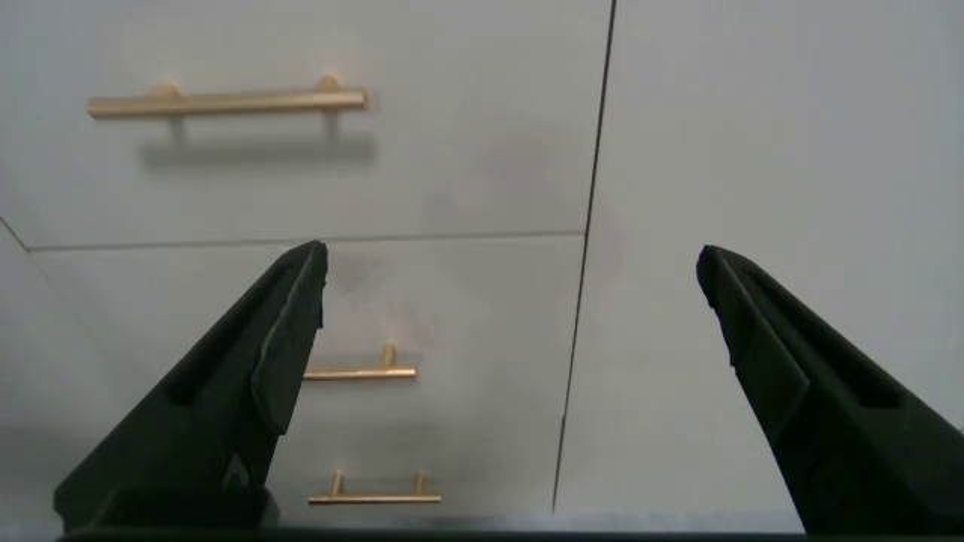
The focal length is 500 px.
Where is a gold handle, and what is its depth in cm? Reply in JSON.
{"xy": [333, 98], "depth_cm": 24.6}
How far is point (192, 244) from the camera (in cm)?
33.4
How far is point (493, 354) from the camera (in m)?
0.425
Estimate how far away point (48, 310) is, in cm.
36.9
